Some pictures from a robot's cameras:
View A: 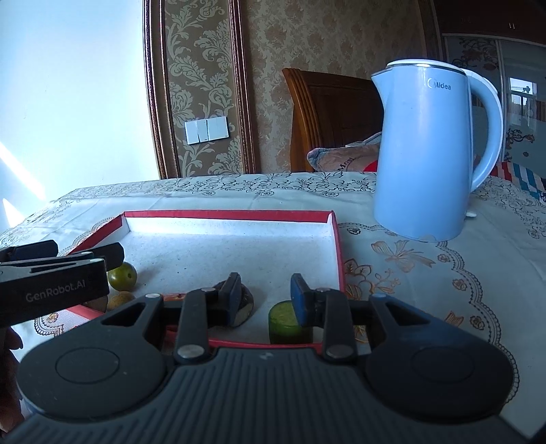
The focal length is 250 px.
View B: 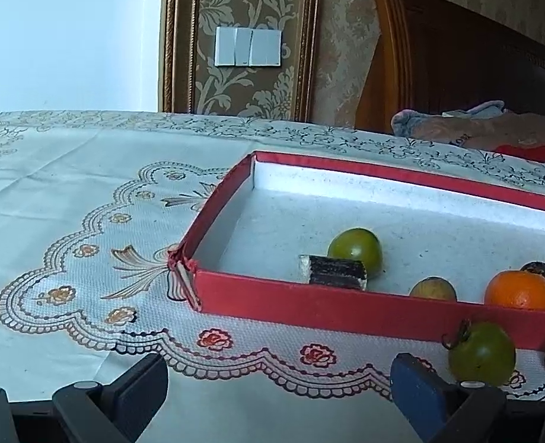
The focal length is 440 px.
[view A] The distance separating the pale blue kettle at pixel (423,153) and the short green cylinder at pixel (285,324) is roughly 254 millimetres.
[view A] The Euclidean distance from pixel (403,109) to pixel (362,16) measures 1684 millimetres.
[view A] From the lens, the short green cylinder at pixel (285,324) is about 161 millimetres away.
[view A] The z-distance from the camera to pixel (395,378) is 43 millimetres.
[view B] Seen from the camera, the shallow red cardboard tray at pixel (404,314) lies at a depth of 214 millimetres.
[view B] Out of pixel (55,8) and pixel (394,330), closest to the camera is pixel (394,330).
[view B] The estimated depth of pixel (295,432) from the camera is 169 millimetres.
